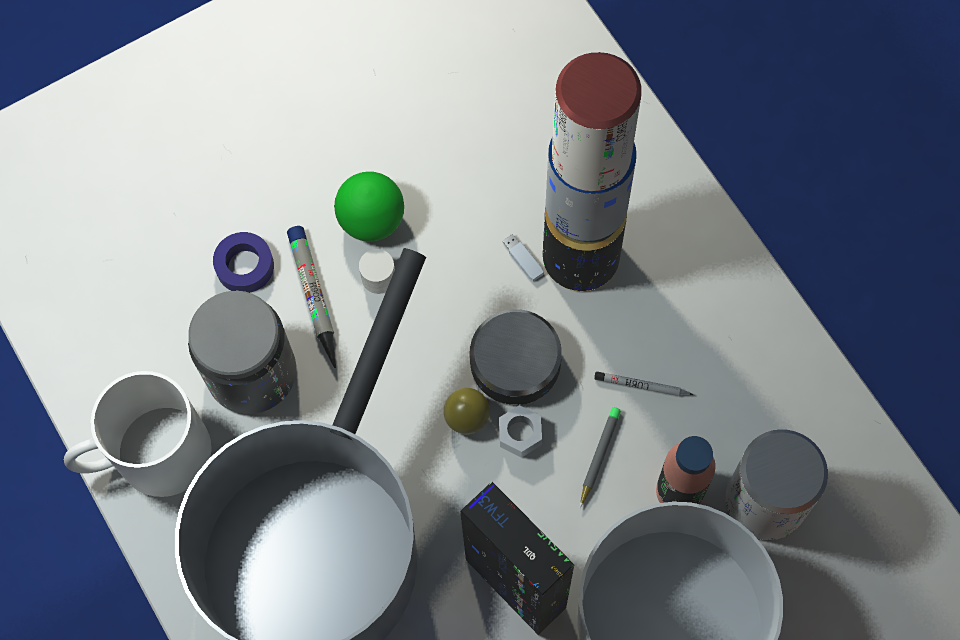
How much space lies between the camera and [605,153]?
1284mm

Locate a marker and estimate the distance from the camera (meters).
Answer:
(312, 289), 1.546 meters

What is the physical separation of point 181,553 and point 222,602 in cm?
10.4

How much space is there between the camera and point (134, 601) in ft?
7.71

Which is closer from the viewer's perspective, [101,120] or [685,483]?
[685,483]

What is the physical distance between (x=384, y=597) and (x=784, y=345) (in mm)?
441

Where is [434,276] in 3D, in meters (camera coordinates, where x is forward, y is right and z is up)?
(1.566, -0.044, 0.042)

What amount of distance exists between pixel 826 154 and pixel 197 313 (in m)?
1.42

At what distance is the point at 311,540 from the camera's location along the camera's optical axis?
1.48 meters

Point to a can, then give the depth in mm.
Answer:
[776,483], 1378 mm

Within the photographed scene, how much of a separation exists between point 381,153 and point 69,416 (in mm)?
393

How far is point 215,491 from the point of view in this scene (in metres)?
1.44

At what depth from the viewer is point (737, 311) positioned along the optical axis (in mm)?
1549

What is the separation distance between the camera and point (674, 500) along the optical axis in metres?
1.44

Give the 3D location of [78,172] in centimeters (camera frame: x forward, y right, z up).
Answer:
(161.0, -39.6, 14.5)

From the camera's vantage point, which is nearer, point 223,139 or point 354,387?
point 354,387

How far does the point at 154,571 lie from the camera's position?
1.47 meters

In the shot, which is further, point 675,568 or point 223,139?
point 223,139

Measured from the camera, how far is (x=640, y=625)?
144.5cm
